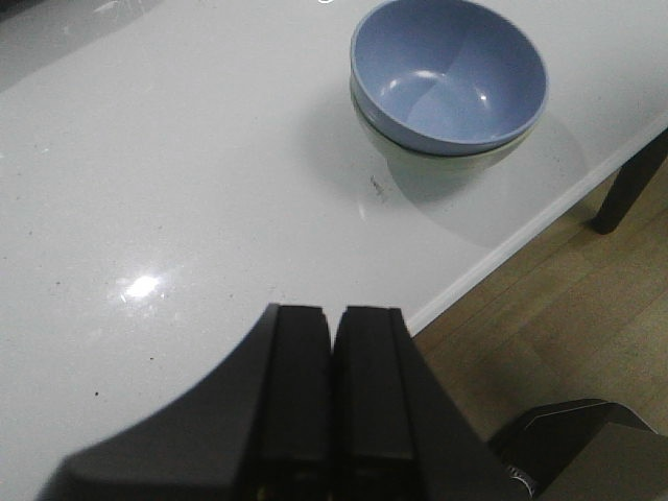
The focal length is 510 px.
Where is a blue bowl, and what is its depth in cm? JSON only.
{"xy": [449, 80], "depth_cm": 39.9}
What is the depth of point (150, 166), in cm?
40.1
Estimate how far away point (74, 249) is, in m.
0.369
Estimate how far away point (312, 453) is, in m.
0.071
